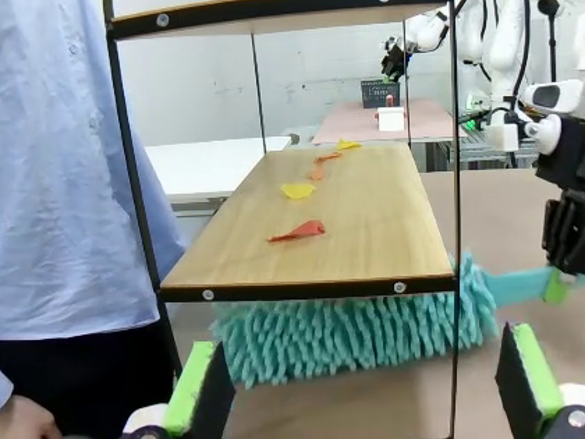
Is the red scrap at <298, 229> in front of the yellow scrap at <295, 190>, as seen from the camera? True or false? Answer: True.
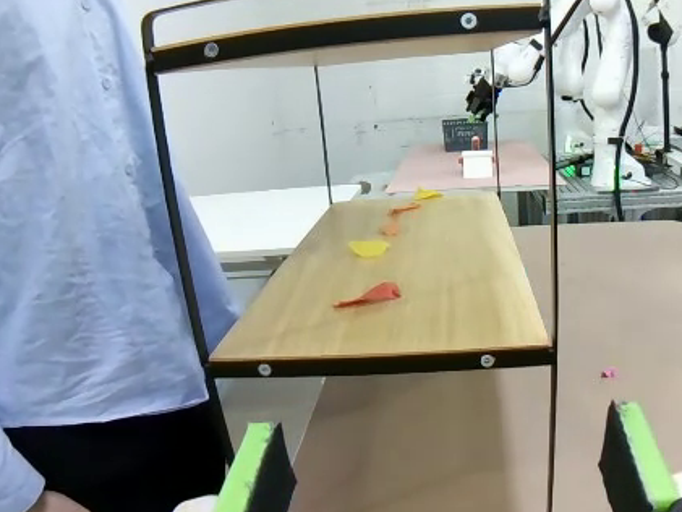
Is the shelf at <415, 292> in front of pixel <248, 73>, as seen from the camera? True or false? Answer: True.
